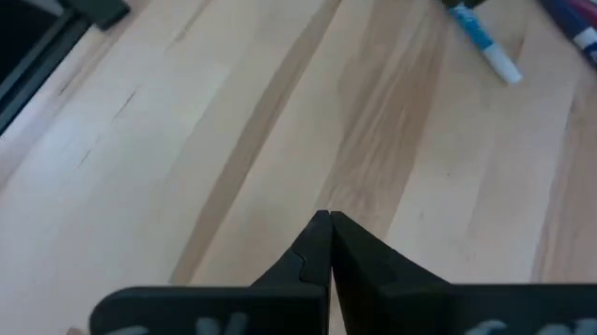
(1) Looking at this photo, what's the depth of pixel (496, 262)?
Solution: 17.7 cm.
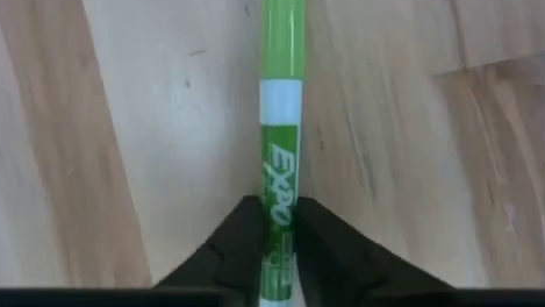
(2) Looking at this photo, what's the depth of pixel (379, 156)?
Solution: 9.9 cm.
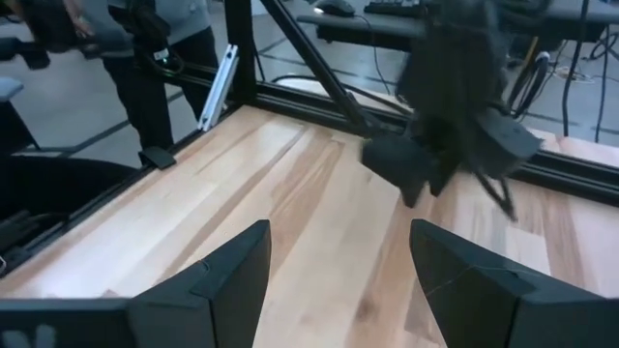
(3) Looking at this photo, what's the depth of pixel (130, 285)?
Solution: 30.1 cm.
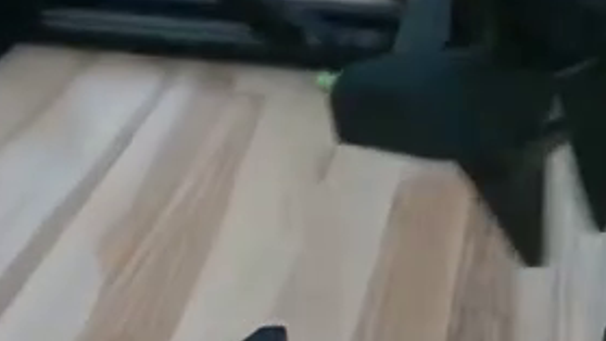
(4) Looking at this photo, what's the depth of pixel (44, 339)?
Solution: 35.3 cm.
